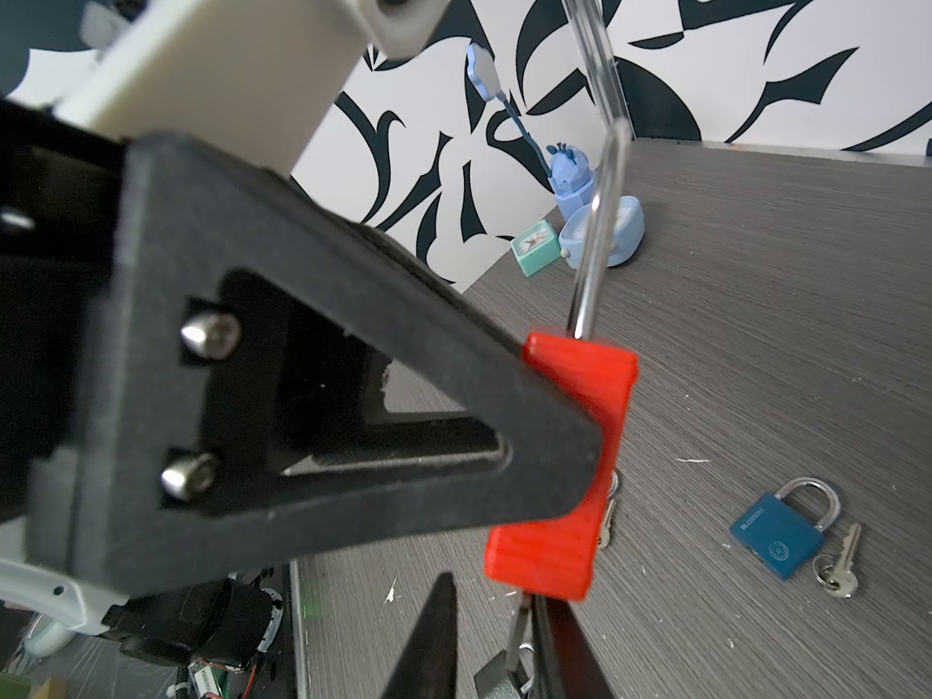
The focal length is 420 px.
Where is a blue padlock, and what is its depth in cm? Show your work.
Pixel: (772, 528)
Opposite edges: (757, 553), (830, 485)
Span in pixels = √((830 − 757)² + (553 − 485)²) = 100 px
Actual span ≈ 6.3 cm
Depth = focal length × actual span ÷ span in pixels = 420 × 6.3 ÷ 100 = 26.5 cm
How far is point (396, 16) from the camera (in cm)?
9.7
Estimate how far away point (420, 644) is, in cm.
7.3
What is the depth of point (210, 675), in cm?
41.2
